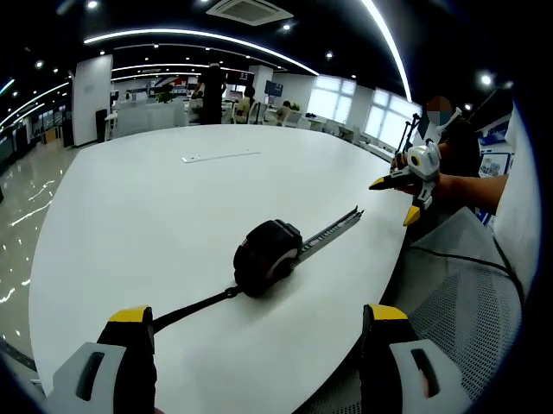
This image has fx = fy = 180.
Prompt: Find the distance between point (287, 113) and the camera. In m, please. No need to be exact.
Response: 3.52

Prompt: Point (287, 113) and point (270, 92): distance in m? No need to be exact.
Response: 0.71

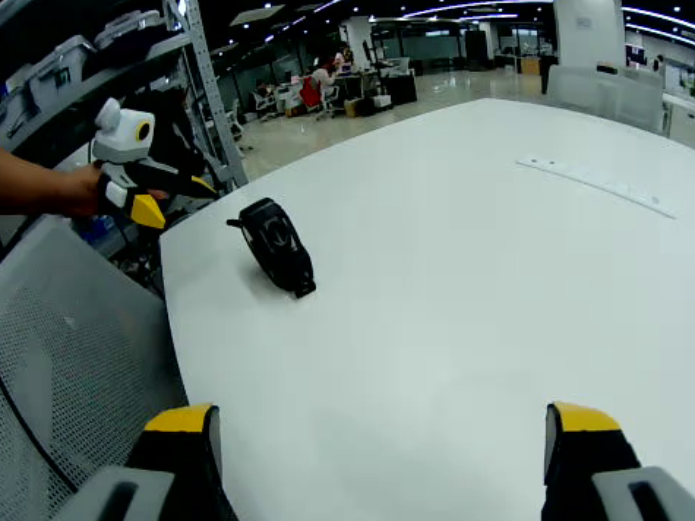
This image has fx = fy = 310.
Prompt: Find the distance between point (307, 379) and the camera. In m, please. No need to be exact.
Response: 0.23

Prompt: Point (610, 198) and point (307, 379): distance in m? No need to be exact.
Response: 0.45

